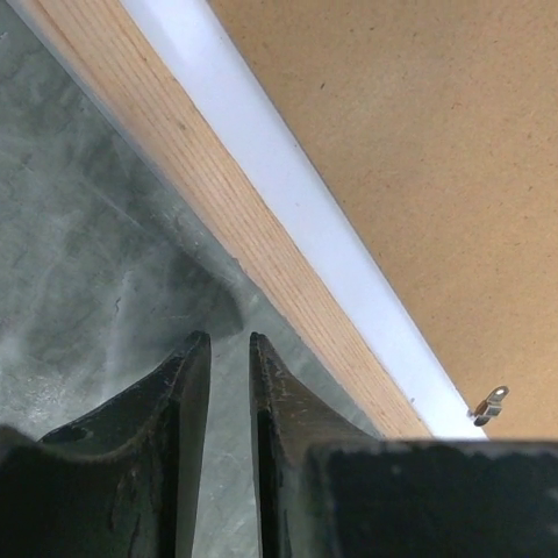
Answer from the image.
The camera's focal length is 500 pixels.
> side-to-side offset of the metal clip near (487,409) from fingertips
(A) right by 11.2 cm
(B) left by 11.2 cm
(A)
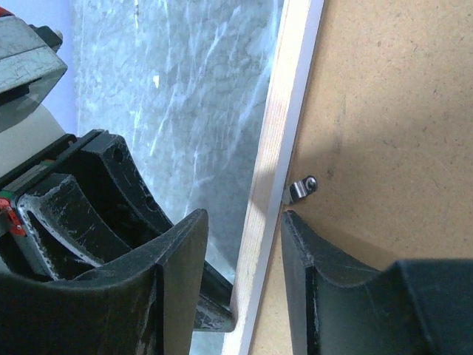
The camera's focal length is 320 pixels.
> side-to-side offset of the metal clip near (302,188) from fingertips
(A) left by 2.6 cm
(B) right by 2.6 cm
(B)
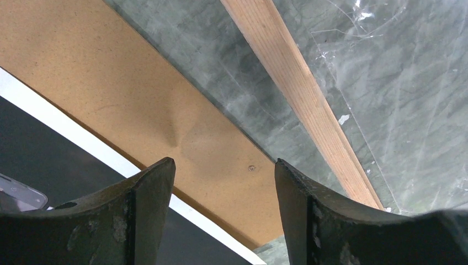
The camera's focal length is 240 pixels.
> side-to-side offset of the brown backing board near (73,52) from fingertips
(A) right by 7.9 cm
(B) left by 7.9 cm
(B)
